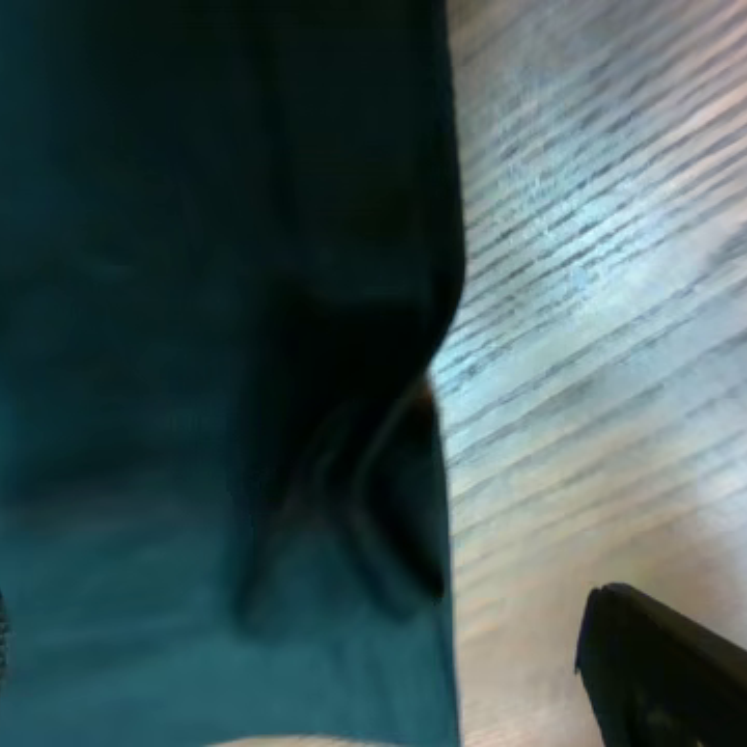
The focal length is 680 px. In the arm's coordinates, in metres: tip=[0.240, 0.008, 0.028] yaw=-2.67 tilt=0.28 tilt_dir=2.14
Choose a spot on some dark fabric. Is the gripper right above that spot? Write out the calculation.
Dark fabric: pixel (46, 231)
Going straight down, the gripper lands at: (287, 422)
Gap right in the picture ≈ -0.035 m
Gap up in the picture ≈ 0.039 m
Picture right, in the arm's axes = (cos(yaw), sin(yaw)) = (cos(-2.67), sin(-2.67)) = (-0.891, -0.454)
Picture up, in the arm's axes = (-sin(yaw), cos(yaw)) = (0.454, -0.891)
Move = gap right × picture right + gap up × picture up = -0.035 × (-0.891, -0.454) + 0.039 × (0.454, -0.891) = (0.049, -0.019) m
Target = tip + move = (0.240, 0.008) + (0.049, -0.019) = (0.289, -0.011) m
Length of the move = √(0.049² + (-0.019)²) = 0.053 m
Lined up (within 0.02 m)? 0.053 ≥ 0.02, so no
